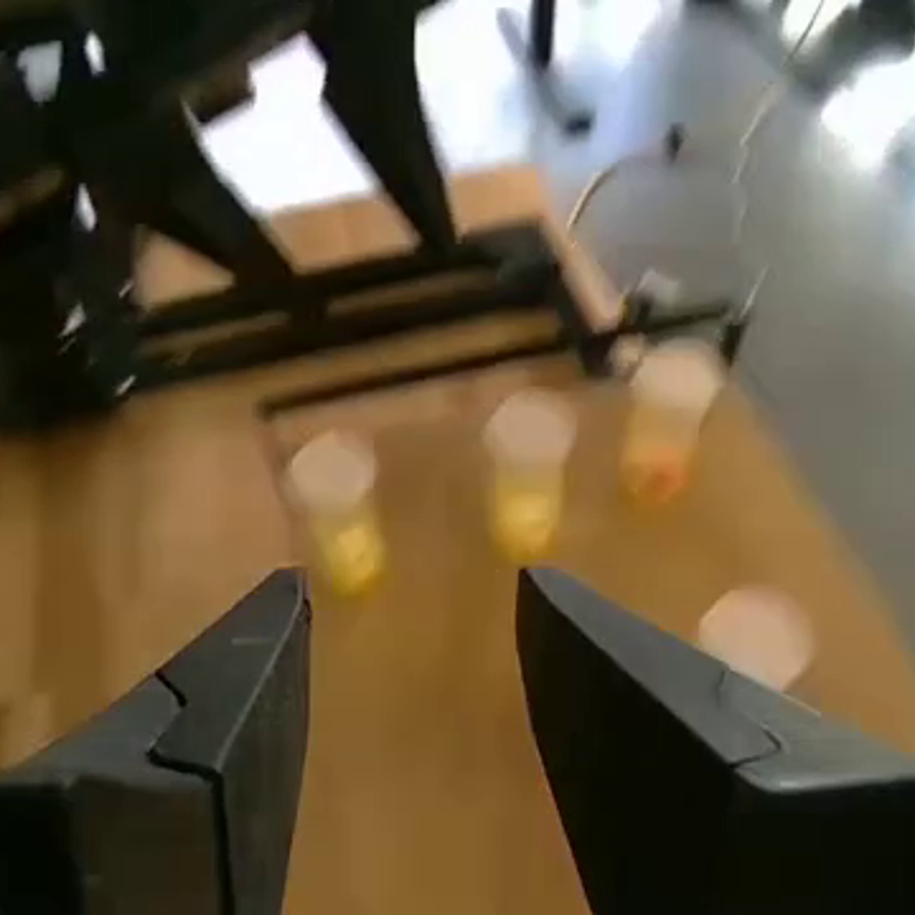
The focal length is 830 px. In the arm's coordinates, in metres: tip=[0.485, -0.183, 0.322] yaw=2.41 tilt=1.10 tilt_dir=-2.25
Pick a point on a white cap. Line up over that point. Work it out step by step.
White cap: pixel (532, 420)
Spot straight below the gripper: below the picture
Gap right in the picture ≈ 0.038 m
Gap up in the picture ≈ 0.133 m
Picture right, in the arm's axes = (cos(yaw), sin(yaw)) = (cos(2.41), sin(2.41)) = (-0.744, 0.668)
Picture up, in the arm's axes = (-sin(yaw), cos(yaw)) = (-0.668, -0.744)
Move = gap right · picture right + gap up · picture up = 0.038 · (-0.744, 0.668) + 0.133 · (-0.668, -0.744) = (-0.117, -0.074) m
Target = tip + move = (0.485, -0.183) + (-0.117, -0.074) = (0.368, -0.257) m
Distance to move = √((-0.117)² + (-0.074)²) = 0.138 m
Already lined up (within 0.02 m)? 0.138 ≥ 0.02, so no
